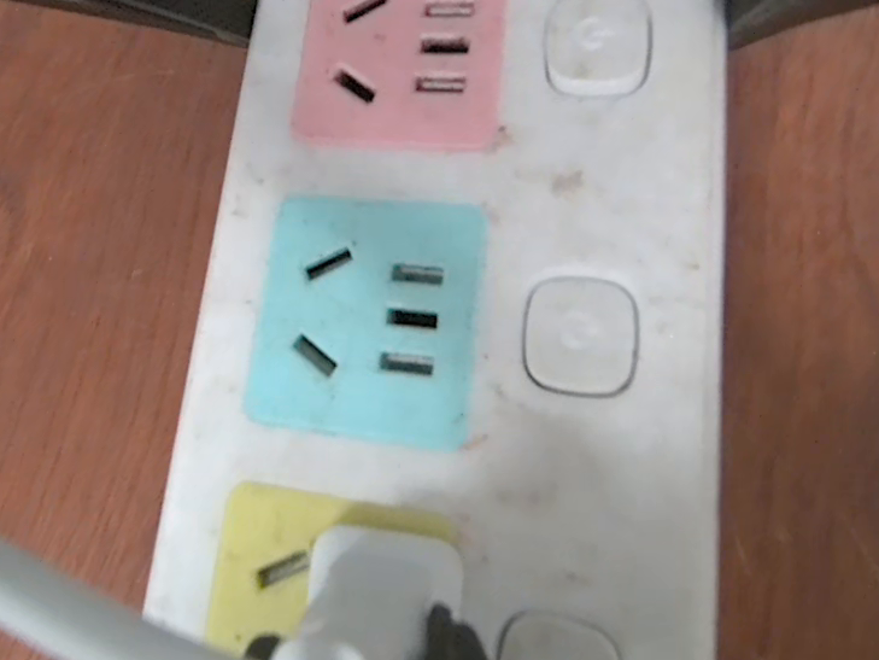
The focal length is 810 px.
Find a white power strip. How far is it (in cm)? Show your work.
Pixel: (578, 485)
Opposite edges: (182, 405), (719, 418)
Apparent span = sqrt((719 - 182)^2 + (418 - 405)^2) = 537 px
Real span ≈ 7.5 cm
Depth = focal length * real span / apparent span = 810 * 7.5 / 537 = 11.3 cm
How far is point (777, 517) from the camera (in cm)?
12.6
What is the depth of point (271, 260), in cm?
12.4
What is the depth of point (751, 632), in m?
0.123
